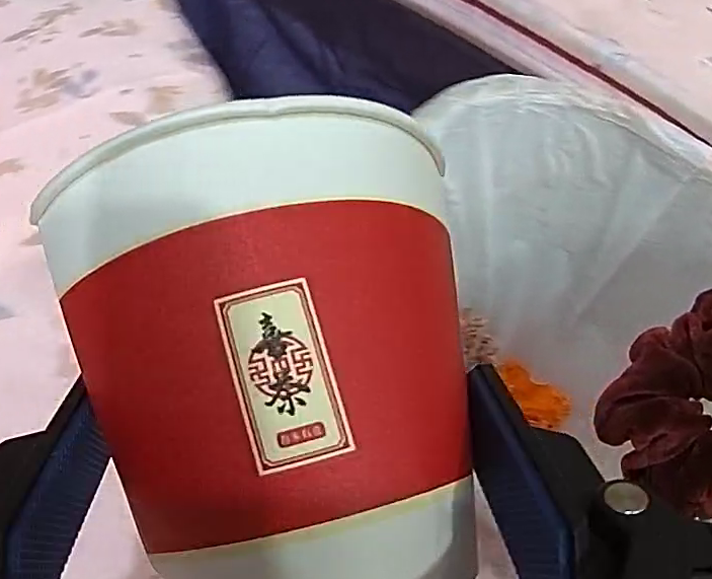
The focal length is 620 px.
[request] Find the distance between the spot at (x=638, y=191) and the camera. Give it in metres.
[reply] 0.35 m.
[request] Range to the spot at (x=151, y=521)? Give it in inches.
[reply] 4 in.
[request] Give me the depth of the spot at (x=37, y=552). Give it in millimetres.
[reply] 78 mm.
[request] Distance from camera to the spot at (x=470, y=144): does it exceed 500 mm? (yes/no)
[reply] No.
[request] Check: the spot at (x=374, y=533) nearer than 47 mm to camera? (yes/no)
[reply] No.
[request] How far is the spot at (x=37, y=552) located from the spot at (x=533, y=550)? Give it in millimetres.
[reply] 73 mm.
